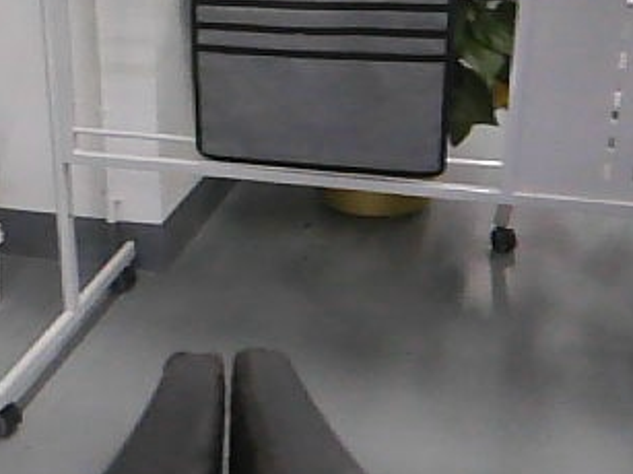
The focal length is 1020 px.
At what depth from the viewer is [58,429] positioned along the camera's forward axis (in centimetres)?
148.7

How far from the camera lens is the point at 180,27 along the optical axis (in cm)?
210.9

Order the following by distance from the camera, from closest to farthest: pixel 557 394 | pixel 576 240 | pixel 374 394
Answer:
1. pixel 374 394
2. pixel 557 394
3. pixel 576 240

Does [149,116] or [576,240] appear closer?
[149,116]

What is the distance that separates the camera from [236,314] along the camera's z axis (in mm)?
1811

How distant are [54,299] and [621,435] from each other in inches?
39.17

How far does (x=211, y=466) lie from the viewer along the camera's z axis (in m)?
0.075

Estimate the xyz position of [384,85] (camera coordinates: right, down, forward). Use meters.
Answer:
(0.102, -0.229, 1.543)

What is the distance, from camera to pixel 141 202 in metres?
1.942

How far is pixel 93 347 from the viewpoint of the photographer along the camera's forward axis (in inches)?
66.64

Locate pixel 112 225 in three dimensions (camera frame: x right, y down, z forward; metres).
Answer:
(-0.399, -0.021, 1.972)

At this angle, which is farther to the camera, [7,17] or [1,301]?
[7,17]

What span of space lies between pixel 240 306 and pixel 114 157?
0.392 m

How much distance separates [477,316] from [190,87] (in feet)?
2.702

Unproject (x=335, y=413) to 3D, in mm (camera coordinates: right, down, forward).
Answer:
(25, 261, 1541)

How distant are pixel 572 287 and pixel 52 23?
1200 millimetres

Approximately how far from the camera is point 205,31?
1571 millimetres

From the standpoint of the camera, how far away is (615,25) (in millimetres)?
1457

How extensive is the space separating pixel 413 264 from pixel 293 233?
0.269 meters

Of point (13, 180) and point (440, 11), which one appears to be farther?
point (13, 180)

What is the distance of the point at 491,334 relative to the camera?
1763 millimetres

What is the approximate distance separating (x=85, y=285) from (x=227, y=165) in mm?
420

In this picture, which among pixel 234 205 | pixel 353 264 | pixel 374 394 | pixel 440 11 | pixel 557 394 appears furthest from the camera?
pixel 234 205
